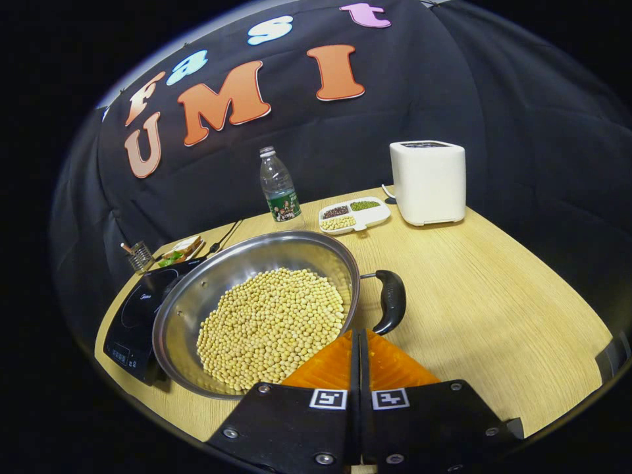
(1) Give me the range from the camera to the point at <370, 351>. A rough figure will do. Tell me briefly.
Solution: Maybe 102 millimetres.
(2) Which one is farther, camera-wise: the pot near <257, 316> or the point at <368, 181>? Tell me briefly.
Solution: It would be the point at <368, 181>.
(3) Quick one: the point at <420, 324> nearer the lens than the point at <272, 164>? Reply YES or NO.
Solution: YES
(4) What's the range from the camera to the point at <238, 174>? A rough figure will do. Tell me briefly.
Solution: About 675 millimetres.
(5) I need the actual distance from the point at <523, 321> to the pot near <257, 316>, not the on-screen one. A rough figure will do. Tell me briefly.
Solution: Just about 304 millimetres.
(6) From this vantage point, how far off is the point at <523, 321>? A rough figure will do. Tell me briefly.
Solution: Approximately 117 millimetres.
